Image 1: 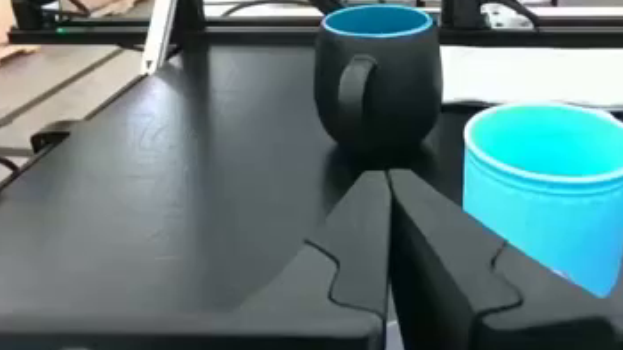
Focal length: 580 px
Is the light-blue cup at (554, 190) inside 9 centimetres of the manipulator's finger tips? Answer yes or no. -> No
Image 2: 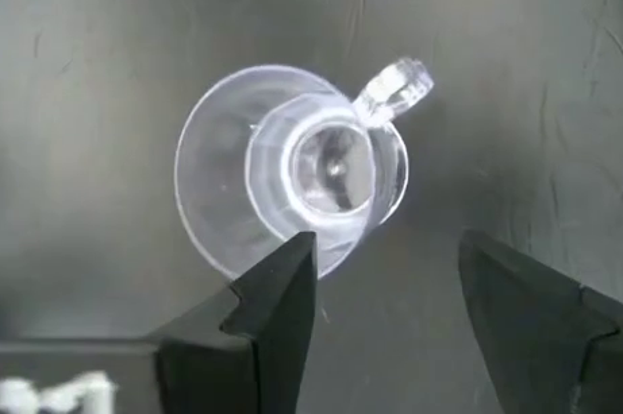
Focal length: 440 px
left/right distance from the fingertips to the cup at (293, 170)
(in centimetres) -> 3.5 to the left
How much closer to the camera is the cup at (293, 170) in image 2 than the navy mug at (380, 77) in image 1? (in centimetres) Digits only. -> 20.9
